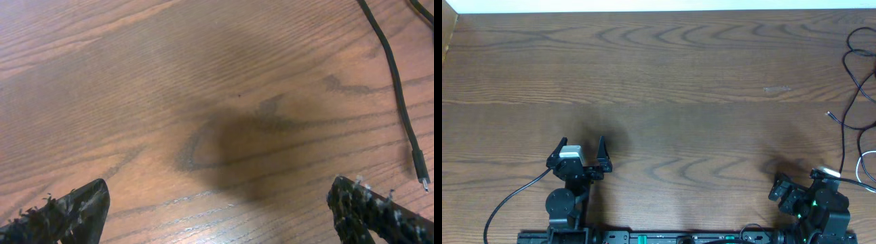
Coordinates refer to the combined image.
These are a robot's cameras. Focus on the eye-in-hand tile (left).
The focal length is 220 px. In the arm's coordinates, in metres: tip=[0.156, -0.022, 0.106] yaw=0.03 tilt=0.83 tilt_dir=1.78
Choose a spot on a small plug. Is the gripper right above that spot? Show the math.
Small plug: pixel (421, 169)
Spot straight below the gripper: (239, 206)
Offset right in the image ≈ 0.150 m
Offset up in the image ≈ 0.029 m
Image right, in the arm's axes = (cos(yaw), sin(yaw)) = (cos(0.03), sin(0.03)) = (1.000, 0.030)
Image up, in the arm's axes = (-sin(yaw), cos(yaw)) = (-0.030, 1.000)
Move = offset right · image right + offset up · image up = 0.150 · (1.000, 0.030) + 0.029 · (-0.030, 1.000) = (0.149, 0.034) m
Target = tip + move = (0.156, -0.022) + (0.149, 0.034) = (0.305, 0.012) m
Length of the move = √(0.149² + 0.034²) = 0.153 m
Lined up (within 0.02 m)? 0.153 ≥ 0.02, so no
